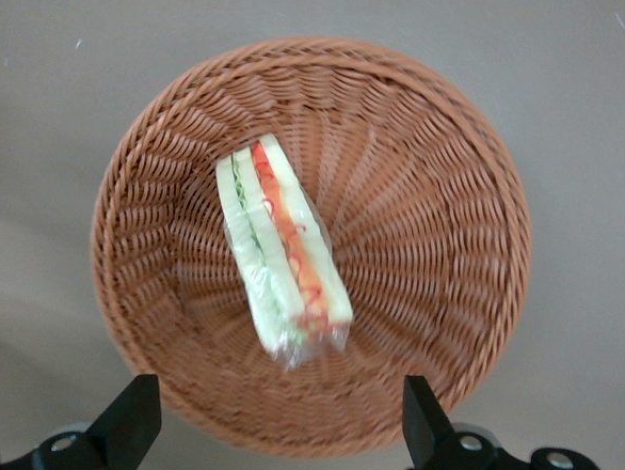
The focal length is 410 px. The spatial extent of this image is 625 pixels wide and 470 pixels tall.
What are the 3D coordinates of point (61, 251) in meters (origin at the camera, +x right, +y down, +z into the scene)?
(-0.203, 0.013, 0.334)

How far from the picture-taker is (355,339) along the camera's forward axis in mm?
326

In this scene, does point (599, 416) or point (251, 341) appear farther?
point (599, 416)

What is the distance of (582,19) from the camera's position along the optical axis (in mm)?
288

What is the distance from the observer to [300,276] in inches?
8.55

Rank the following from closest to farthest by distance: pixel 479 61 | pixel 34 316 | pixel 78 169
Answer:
pixel 479 61
pixel 78 169
pixel 34 316

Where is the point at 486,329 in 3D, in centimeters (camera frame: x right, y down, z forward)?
(12.3, 6.6, 28.7)

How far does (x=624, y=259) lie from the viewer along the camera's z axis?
0.322 metres

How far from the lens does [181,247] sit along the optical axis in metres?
0.317

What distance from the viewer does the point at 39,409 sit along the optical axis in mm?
365

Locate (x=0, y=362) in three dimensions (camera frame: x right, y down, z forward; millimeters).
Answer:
(-272, 111, 356)

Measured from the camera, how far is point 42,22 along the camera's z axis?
0.299 meters

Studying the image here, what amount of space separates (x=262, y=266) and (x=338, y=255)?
96 mm

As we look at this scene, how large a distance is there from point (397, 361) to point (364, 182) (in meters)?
0.144

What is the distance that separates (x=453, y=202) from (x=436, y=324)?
94mm

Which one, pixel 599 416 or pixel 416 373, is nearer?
pixel 416 373

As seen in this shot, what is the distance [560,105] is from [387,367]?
0.235m

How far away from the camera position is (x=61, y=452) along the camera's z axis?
0.099 metres

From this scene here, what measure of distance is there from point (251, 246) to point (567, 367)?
29.3 cm

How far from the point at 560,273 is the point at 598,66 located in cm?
15.3

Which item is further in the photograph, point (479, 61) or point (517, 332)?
point (517, 332)

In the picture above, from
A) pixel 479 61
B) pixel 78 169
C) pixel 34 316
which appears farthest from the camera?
pixel 34 316

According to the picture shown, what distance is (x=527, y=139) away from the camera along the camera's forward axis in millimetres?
305
